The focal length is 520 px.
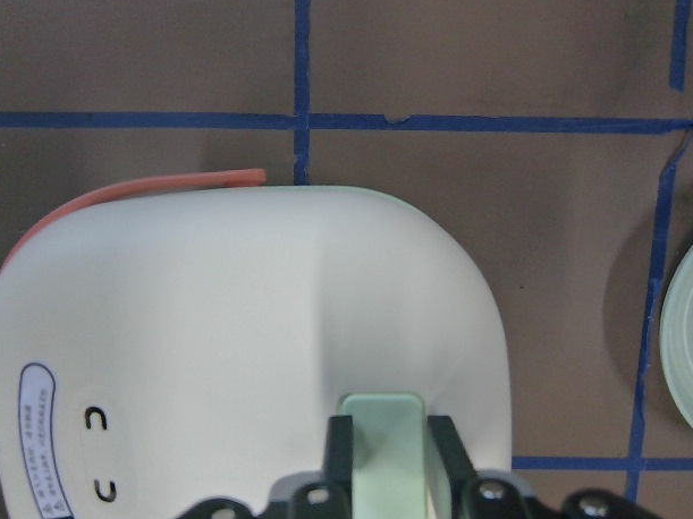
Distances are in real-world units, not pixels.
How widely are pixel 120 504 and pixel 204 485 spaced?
32mm

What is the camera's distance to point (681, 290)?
34.2 centimetres

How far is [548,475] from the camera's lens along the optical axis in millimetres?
381

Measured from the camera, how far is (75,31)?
0.337m

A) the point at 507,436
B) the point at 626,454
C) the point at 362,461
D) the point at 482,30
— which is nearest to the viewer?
the point at 362,461

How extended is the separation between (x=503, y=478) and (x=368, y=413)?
0.056m

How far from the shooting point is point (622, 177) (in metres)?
0.348

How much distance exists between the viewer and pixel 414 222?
189mm

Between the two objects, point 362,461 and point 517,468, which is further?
point 517,468

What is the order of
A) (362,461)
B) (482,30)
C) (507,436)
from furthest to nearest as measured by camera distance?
1. (482,30)
2. (507,436)
3. (362,461)

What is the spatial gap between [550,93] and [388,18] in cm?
11.6

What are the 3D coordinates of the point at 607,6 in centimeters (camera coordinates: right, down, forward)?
(16.7, -16.3, 33.1)

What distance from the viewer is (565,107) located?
34.1cm

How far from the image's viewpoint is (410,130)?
345 mm

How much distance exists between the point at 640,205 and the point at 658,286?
5.8 cm

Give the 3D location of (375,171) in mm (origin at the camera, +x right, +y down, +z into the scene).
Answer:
(20, -59, 350)

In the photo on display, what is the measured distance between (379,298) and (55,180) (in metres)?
0.280

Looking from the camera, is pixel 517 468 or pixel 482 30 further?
pixel 517 468

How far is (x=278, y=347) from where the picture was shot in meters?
0.177

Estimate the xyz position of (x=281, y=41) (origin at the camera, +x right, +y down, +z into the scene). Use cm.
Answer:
(-4.2, -14.1, 33.7)

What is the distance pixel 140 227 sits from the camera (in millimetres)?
187

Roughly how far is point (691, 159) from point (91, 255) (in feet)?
1.195

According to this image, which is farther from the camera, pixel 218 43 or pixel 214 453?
pixel 218 43
